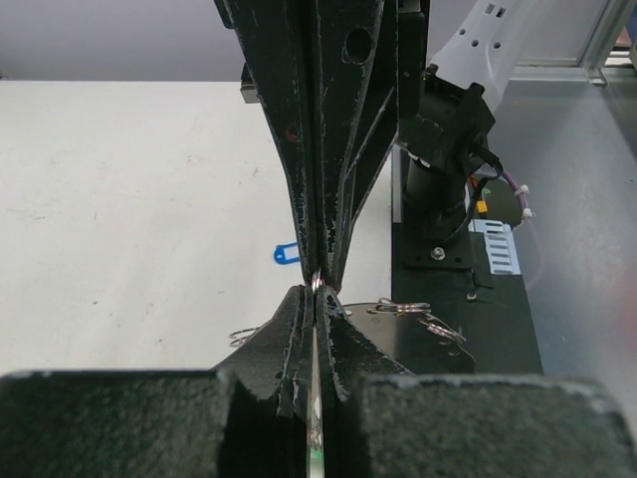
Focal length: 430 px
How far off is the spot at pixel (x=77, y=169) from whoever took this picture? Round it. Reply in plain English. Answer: 56 centimeters or so.
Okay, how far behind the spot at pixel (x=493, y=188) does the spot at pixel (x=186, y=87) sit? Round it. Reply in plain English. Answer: The spot at pixel (x=186, y=87) sits 16 centimeters further back.
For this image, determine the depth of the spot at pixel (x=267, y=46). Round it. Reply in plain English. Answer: I'd estimate 13 centimeters.
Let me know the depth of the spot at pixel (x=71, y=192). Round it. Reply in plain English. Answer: Somewhere near 53 centimeters.
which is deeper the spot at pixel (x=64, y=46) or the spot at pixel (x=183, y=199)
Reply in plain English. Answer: The spot at pixel (x=64, y=46).
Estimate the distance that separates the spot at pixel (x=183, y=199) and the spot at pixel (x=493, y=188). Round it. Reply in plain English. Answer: Roughly 36 centimeters.
